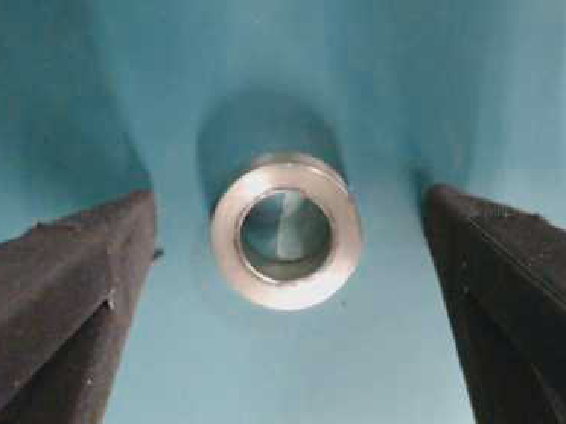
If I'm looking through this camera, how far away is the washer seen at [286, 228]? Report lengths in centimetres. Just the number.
15.4

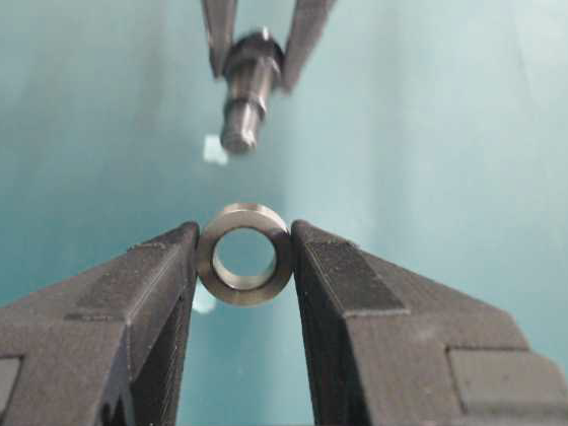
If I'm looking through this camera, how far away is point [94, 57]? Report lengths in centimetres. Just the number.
25.1

